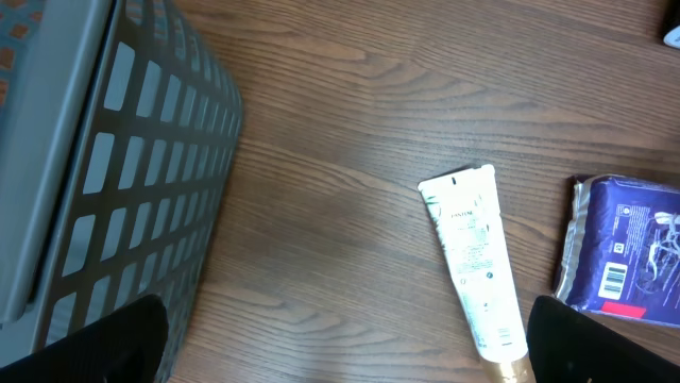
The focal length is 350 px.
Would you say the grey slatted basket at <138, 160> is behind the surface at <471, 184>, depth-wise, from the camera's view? no
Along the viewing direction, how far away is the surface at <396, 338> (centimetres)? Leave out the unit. 38.2
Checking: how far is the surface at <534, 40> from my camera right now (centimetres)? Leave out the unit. 35.4
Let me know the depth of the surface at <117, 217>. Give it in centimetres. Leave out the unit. 16.8
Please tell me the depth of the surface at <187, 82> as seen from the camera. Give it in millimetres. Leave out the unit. 200
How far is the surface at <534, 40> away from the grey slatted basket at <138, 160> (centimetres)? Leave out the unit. 38.0
